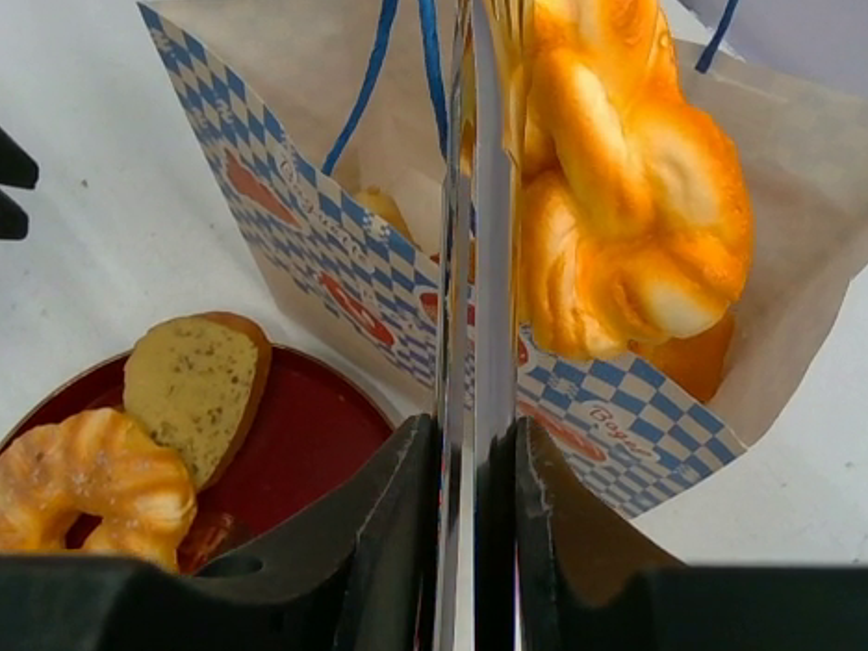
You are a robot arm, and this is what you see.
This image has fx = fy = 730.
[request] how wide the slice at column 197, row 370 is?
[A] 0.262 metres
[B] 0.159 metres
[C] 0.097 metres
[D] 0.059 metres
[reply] [C] 0.097 metres
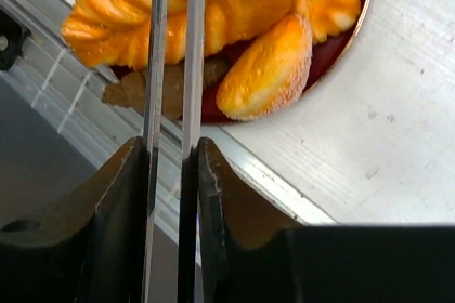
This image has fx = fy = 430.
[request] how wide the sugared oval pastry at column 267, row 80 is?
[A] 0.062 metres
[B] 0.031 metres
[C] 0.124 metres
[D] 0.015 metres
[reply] [A] 0.062 metres
